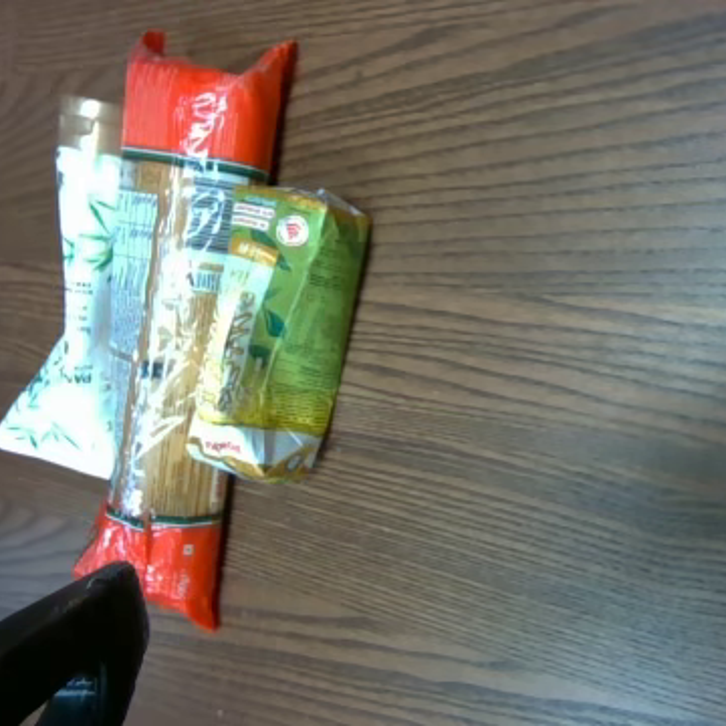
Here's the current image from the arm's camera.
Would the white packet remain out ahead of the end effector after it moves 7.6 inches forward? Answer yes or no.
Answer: yes
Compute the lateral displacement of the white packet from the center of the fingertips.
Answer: left 9.2 inches
